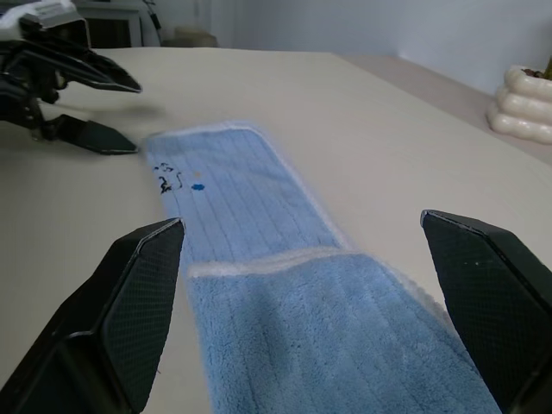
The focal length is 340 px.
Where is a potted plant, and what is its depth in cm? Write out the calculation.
Position in the image: (520, 111)
Endpoints: (519, 66), (519, 137)
Span in pixels = 137 - 66 = 71 px
Physical span ~ 10.0 cm
Distance = focal length * physical span / span in pixels = 340 * 10.0 / 71 = 47.9 cm
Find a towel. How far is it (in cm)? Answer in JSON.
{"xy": [311, 328], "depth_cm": 16.8}
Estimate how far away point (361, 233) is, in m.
0.254
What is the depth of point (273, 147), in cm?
34.1
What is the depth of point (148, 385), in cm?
7.0
